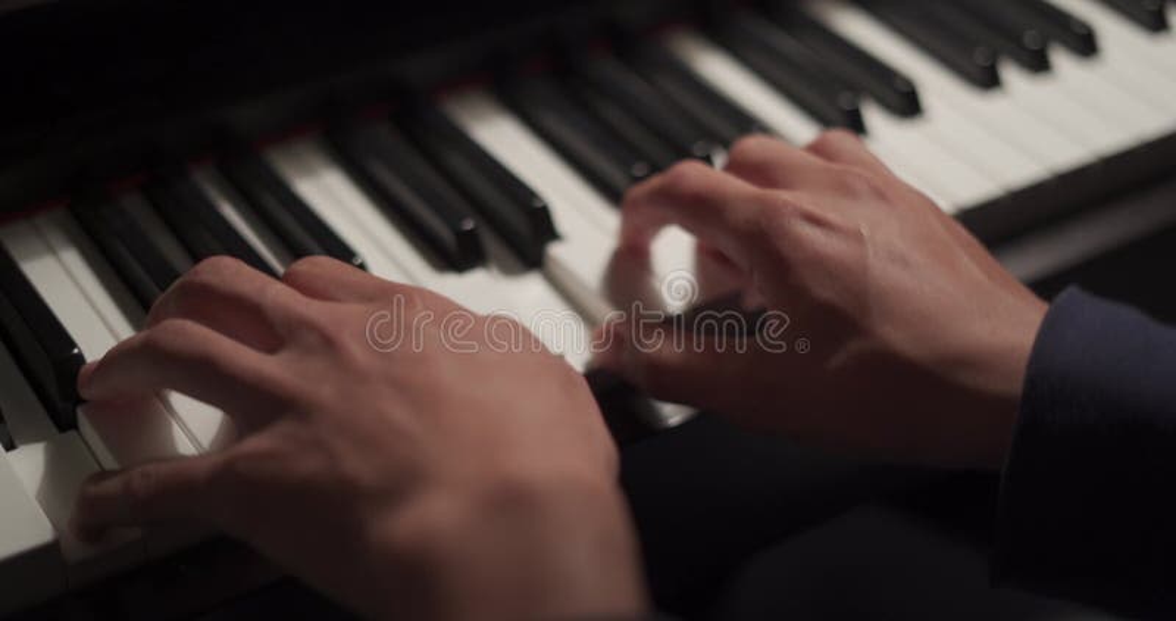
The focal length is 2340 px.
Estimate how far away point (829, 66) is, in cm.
90.3
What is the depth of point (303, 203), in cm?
80.8
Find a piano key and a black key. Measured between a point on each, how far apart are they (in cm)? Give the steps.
Piano key: pixel (419, 271), depth ≈ 78.8 cm
Black key: pixel (484, 181), depth ≈ 82.5 cm
Offset across the image ≈ 3.8 cm
Depth offset = 82.5 − 78.8 = 3.7 cm
Straight-line distance = √(offset across the image² + depth offset²) = √(3.8² + 3.7²) = 5.3 cm
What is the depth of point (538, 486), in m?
0.637
